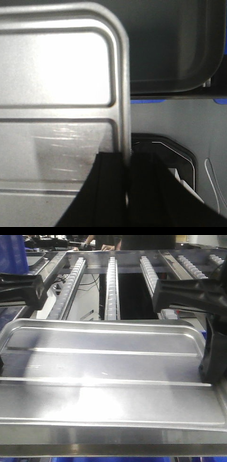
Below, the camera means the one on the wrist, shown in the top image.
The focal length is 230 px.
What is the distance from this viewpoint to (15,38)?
12.4 centimetres

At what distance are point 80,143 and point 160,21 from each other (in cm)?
15.4

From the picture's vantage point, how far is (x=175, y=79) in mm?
229

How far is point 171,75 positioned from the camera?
23.0cm

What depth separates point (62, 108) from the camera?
129mm

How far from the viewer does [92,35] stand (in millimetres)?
117

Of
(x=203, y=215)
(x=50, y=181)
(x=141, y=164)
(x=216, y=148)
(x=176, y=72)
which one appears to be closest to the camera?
(x=203, y=215)

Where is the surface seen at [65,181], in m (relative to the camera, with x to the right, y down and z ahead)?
(-0.028, 0.041, 0.143)

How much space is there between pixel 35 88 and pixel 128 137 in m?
0.057

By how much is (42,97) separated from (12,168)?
0.167 feet

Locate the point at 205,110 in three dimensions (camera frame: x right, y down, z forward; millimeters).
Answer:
(385, -13, 961)

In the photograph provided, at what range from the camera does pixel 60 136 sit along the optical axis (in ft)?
0.441

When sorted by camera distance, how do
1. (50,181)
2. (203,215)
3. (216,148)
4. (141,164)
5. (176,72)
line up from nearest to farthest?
(203,215) < (141,164) < (50,181) < (176,72) < (216,148)

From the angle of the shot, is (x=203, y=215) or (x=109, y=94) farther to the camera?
(x=109, y=94)

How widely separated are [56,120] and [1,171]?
51 mm

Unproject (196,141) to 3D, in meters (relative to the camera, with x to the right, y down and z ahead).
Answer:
(0.322, 0.112, 0.908)

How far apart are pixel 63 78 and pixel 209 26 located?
0.526 ft

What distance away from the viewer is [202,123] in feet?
3.045

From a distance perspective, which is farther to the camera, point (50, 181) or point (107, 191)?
point (50, 181)

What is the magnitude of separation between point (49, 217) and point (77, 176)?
0.037 m

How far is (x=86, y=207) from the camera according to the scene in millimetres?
76

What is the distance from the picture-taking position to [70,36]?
4.69 inches

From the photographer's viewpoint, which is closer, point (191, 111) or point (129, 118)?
point (129, 118)
